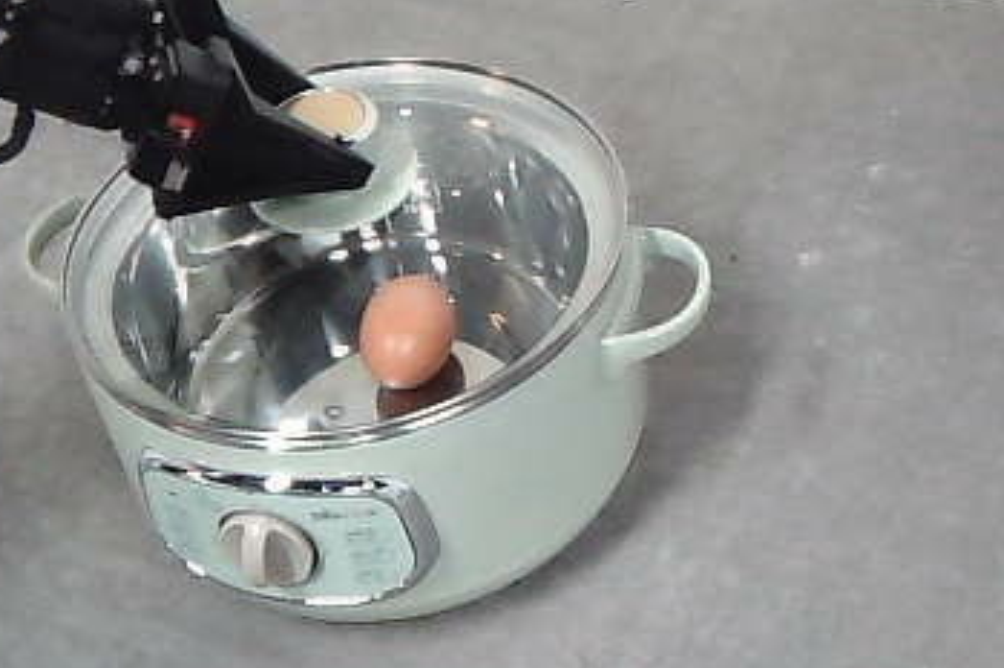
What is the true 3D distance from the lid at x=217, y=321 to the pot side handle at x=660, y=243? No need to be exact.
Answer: 9 inches
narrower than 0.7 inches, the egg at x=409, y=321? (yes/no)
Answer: no
